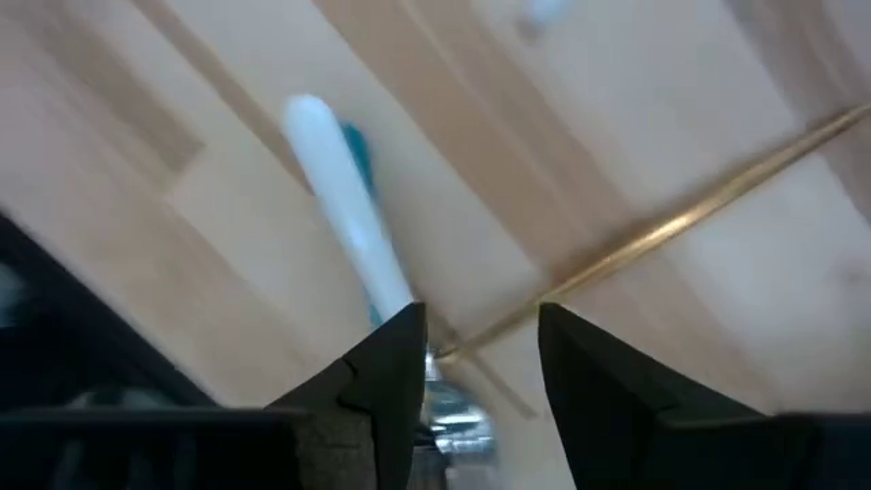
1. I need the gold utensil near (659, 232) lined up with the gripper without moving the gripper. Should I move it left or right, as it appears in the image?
left
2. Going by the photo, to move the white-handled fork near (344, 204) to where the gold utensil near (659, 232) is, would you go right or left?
right
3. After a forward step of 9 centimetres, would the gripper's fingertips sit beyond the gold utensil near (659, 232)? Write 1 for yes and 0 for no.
1
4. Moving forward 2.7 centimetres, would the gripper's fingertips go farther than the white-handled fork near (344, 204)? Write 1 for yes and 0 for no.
0
